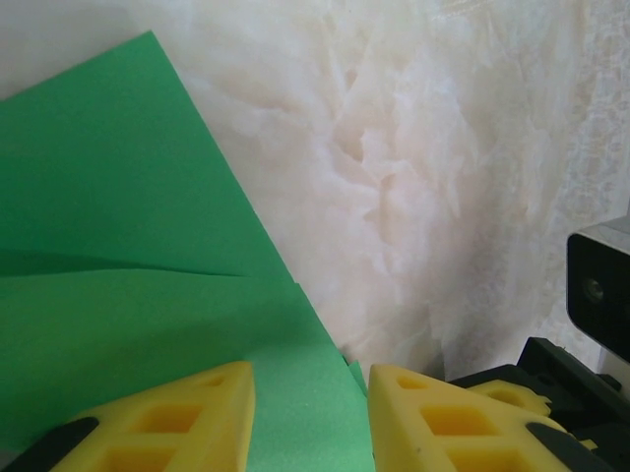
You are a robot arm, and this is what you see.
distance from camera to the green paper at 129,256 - 7.1 centimetres
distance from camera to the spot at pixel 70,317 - 6.6 centimetres
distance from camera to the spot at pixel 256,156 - 8.9 centimetres
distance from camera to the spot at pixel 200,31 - 7.5 centimetres
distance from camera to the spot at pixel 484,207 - 18.0 centimetres
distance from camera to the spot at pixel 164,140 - 7.2 centimetres
